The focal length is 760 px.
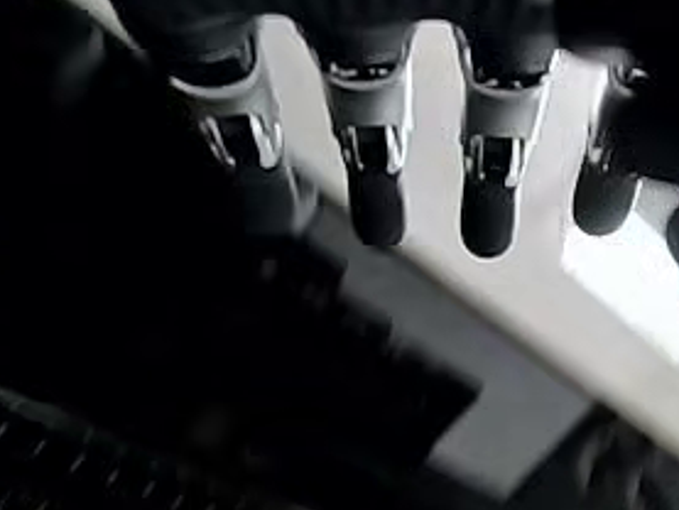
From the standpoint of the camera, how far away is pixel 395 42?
12.6 cm

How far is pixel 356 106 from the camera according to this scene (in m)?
0.17

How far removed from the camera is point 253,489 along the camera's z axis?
0.41 metres

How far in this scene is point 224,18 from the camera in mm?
90

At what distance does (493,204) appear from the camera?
0.17 meters

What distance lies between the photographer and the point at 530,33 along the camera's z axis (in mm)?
80

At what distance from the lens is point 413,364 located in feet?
1.25

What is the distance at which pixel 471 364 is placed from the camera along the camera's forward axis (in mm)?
379

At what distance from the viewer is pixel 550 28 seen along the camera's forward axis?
0.252 feet
